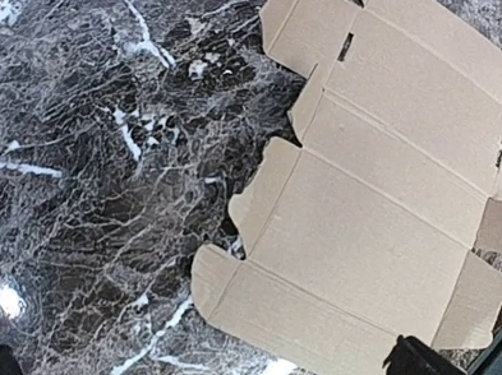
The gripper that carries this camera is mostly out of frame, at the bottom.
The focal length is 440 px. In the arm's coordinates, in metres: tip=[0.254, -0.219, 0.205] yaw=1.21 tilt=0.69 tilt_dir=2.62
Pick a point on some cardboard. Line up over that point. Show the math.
Cardboard: at (414, 171)
Where the gripper would land: (168, 298)
Error right in the picture ≈ 0.191 m
Error up in the picture ≈ 0.085 m
Picture right, in the arm's axes = (cos(yaw), sin(yaw)) = (cos(1.21), sin(1.21)) = (0.353, 0.936)
Picture up, in the arm's axes = (-sin(yaw), cos(yaw)) = (-0.936, 0.353)
Move = error right * picture right + error up * picture up = 0.191 * (0.353, 0.936) + 0.085 * (-0.936, 0.353) = (-0.012, 0.209) m
Goal = tip + move = (0.254, -0.219) + (-0.012, 0.209) = (0.242, -0.010) m
Distance to move = sqrt((-0.012)^2 + 0.209^2) = 0.209 m
Lined up before moving (within 0.02 m)? 0.209 >= 0.02, so no
